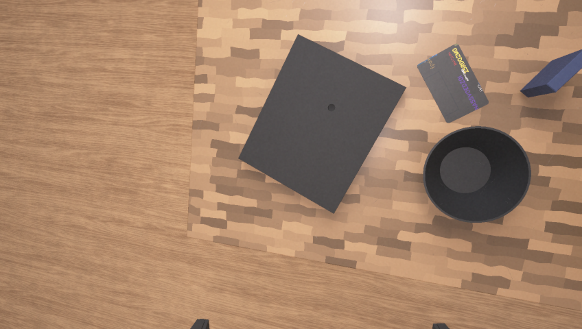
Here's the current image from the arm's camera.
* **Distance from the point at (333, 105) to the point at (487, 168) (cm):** 21
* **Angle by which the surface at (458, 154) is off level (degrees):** 0
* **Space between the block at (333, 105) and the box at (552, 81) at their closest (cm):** 13
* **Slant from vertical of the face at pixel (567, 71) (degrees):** 89
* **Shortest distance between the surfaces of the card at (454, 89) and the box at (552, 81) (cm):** 4
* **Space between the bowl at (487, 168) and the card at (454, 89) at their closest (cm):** 3
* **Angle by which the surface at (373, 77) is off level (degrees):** 0
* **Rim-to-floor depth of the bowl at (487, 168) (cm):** 4
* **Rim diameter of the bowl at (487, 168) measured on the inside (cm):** 11
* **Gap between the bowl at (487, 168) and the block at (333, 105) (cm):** 7
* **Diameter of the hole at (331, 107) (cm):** 1
